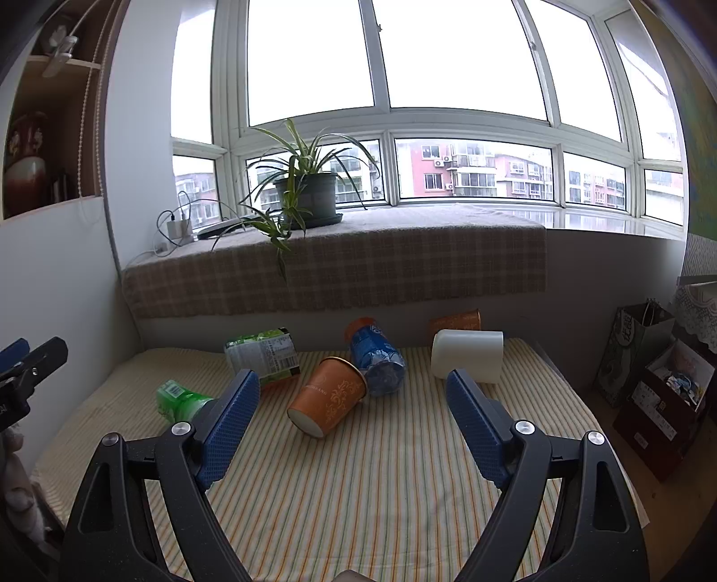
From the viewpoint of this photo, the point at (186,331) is 534 mm away.
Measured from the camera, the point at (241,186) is 1114 mm away.
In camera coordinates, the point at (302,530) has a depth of 179 mm.
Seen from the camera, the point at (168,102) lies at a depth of 571 mm.
